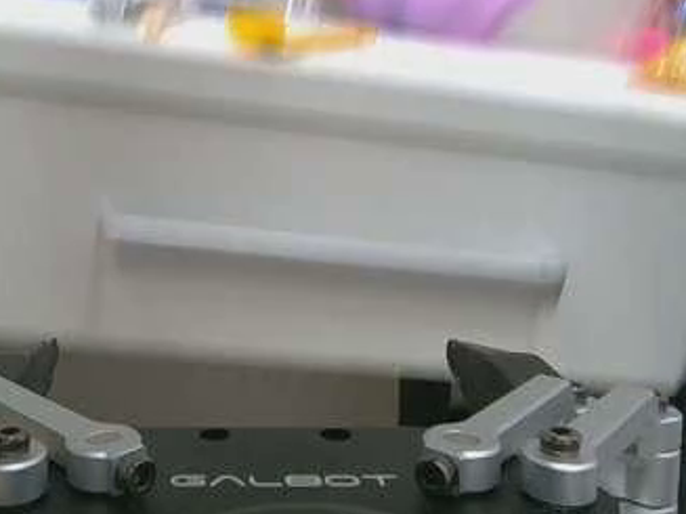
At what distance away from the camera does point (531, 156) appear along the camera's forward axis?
416mm

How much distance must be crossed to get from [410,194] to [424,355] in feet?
0.288

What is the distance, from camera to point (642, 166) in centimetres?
43.4

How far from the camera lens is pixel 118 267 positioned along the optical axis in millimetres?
379

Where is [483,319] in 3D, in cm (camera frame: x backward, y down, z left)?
(-44.2, 3.1, -7.0)

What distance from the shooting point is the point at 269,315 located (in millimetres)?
411

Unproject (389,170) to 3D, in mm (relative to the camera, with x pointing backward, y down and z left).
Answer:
(-401, -42, -21)

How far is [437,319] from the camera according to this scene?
1.427 ft

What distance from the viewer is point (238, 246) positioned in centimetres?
38.8

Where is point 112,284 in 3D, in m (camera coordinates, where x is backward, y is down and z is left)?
(-0.382, 0.013, 0.109)

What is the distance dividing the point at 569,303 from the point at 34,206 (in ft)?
0.903

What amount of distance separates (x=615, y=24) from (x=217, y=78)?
2.335 ft

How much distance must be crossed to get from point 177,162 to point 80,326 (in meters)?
0.092

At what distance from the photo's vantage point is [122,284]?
1.259 ft

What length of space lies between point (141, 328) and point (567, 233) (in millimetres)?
219

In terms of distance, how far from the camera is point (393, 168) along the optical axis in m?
0.401

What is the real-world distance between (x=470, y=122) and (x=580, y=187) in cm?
7.1

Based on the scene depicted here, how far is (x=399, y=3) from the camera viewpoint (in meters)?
0.736
